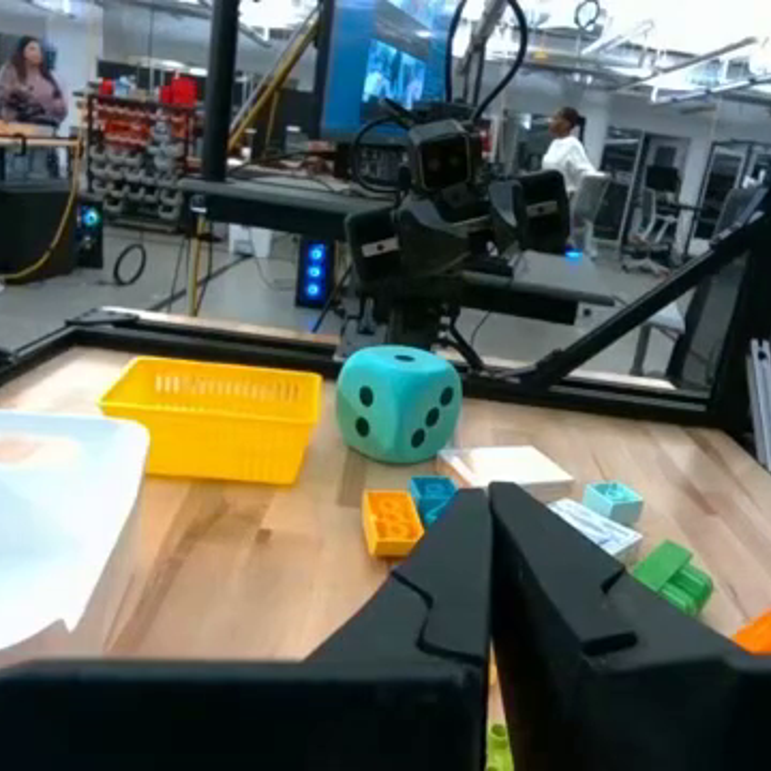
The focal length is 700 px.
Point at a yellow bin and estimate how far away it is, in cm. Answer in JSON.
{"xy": [228, 416], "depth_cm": 47.9}
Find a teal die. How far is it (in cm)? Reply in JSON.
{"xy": [399, 388], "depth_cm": 55.0}
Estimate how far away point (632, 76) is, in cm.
410.0
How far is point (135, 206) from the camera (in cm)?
513.2
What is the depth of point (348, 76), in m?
1.097
